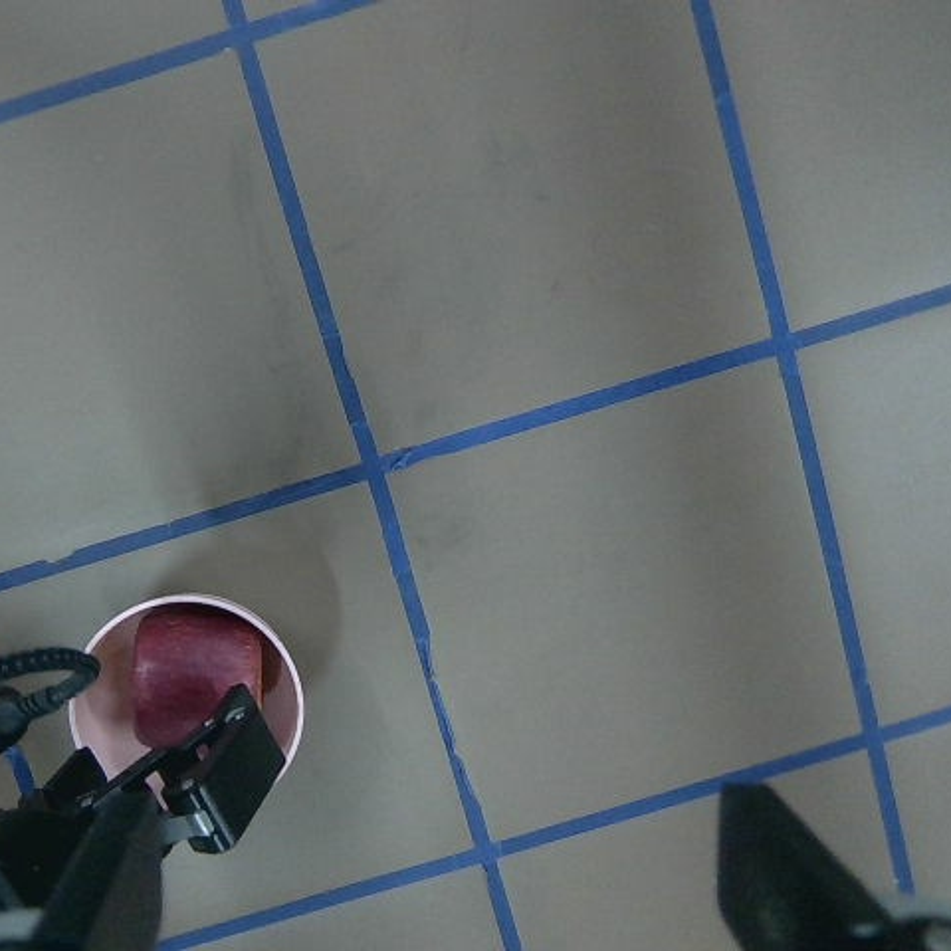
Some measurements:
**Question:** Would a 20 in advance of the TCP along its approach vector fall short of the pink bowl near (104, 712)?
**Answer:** no

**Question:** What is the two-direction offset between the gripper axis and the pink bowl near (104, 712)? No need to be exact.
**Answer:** Shift 6 in to the left and 4 in down.

